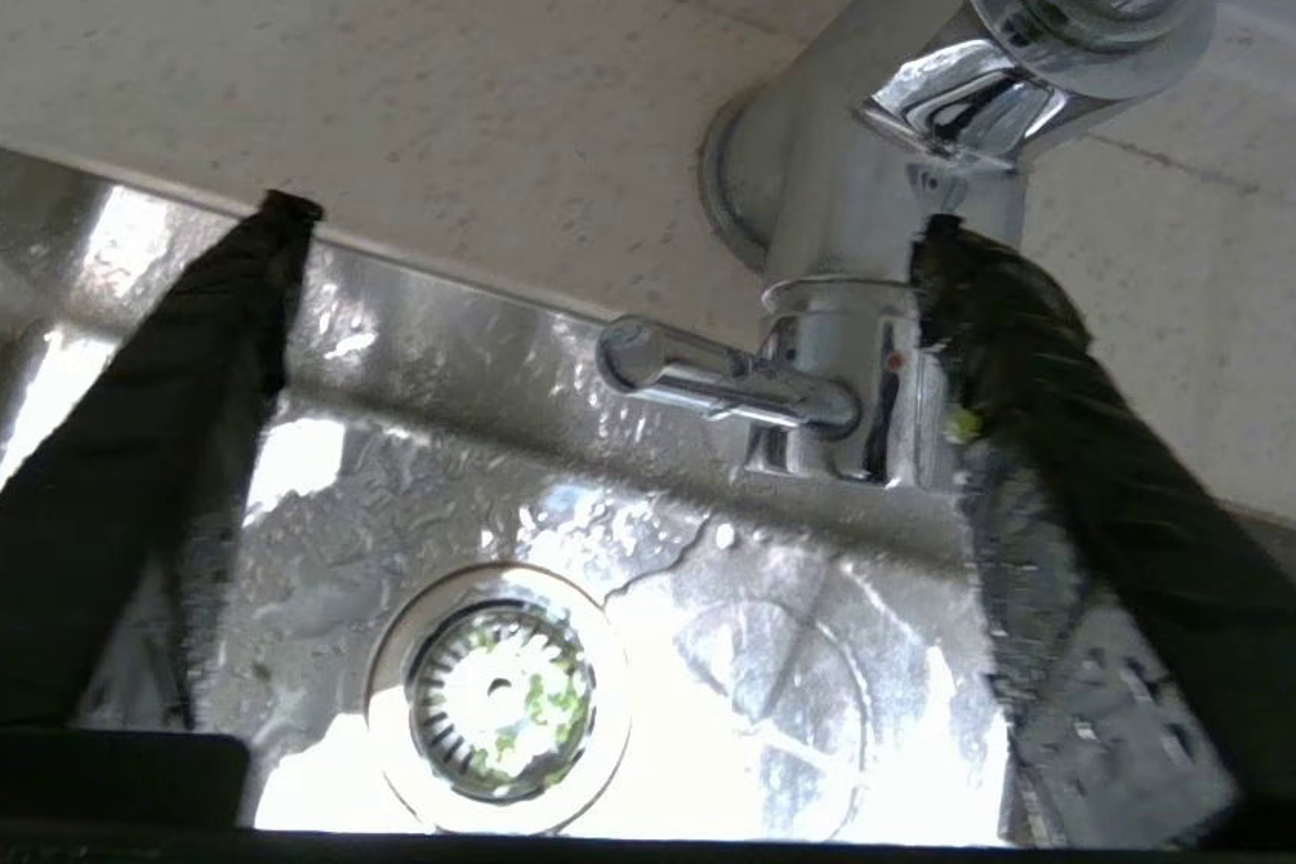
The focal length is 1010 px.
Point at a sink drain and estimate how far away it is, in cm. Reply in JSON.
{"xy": [494, 677], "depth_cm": 43.0}
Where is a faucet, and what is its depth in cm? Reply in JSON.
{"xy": [1033, 16], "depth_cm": 15.0}
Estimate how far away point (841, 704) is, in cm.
44.8
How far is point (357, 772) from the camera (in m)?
0.42
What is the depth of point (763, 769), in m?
0.44
